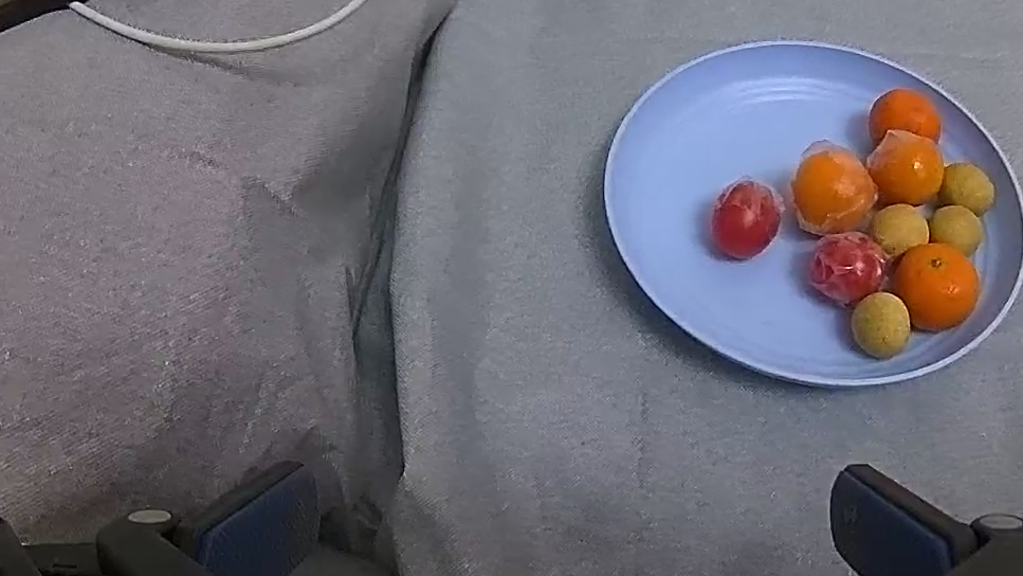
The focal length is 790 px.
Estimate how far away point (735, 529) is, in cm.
28.8
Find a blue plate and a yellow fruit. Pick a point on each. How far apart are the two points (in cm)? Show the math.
Blue plate: pixel (740, 110), depth ≈ 39.0 cm
Yellow fruit: pixel (880, 325), depth ≈ 30.4 cm
Difference across the image ≈ 11.3 cm
Depth difference = 39.0 - 30.4 = 8.6 cm
Straight-line distance = sqrt(difference across the image^2 + depth difference^2) = sqrt(11.3^2 + 8.6^2) = 14.2 cm
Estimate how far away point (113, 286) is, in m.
0.207
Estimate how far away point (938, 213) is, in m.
0.332
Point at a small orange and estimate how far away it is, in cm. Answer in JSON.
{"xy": [905, 110], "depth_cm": 34.9}
